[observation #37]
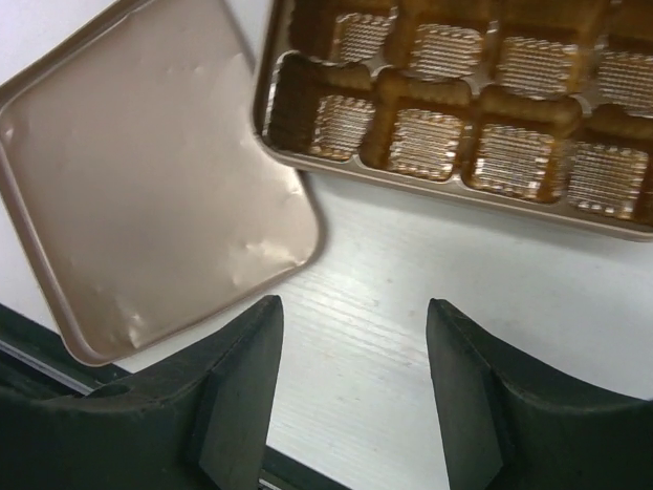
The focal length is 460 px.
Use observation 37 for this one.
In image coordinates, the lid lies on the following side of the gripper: left.
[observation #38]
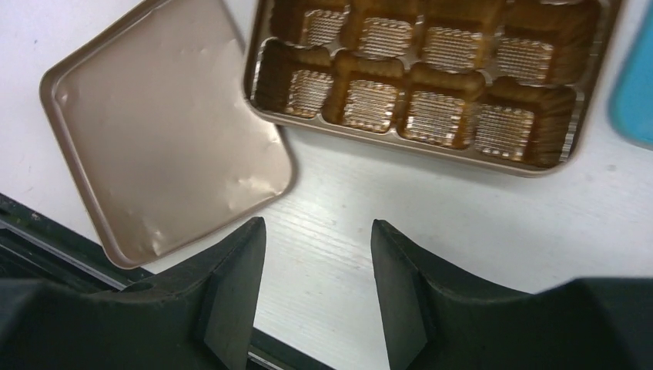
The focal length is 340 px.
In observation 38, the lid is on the left.
